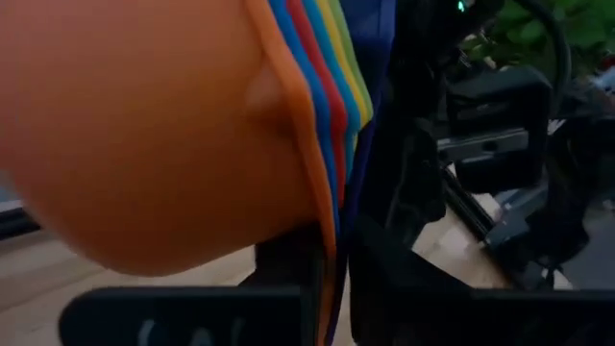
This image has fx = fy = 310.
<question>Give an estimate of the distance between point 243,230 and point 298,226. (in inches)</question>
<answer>0.6</answer>
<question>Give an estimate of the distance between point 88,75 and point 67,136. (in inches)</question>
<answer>0.6</answer>
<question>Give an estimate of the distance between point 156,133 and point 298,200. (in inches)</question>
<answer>1.5</answer>
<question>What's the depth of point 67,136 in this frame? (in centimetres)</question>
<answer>7.2</answer>
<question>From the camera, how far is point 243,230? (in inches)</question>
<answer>3.4</answer>
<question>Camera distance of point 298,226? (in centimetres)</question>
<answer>8.8</answer>
